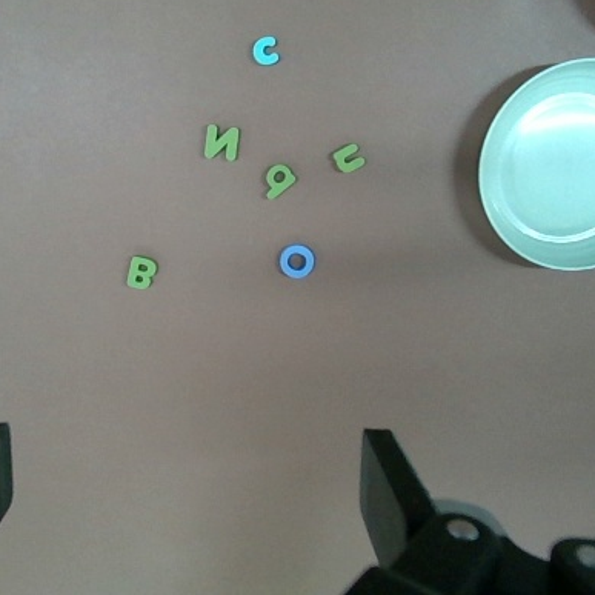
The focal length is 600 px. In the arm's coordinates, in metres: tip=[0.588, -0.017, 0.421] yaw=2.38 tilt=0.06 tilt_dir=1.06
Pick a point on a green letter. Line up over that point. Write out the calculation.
Green letter: at (228, 140)
Going straight down, the gripper lands at: (208, 233)
Offset right in the picture ~ 0.021 m
Offset up in the picture ~ 0.089 m
Picture right, in the arm's axes = (cos(yaw), sin(yaw)) = (cos(2.38), sin(2.38)) = (-0.724, 0.690)
Picture up, in the arm's axes = (-sin(yaw), cos(yaw)) = (-0.690, -0.724)
Move = offset right * picture right + offset up * picture up = 0.021 * (-0.724, 0.690) + 0.089 * (-0.690, -0.724) = (-0.077, -0.050) m
Goal = tip + move = (0.588, -0.017) + (-0.077, -0.050) = (0.511, -0.067) m
Distance to move = sqrt((-0.077)**2 + (-0.050)**2) = 0.092 m
Lined up to begin with (within 0.02 m)? 0.092 >= 0.02, so no
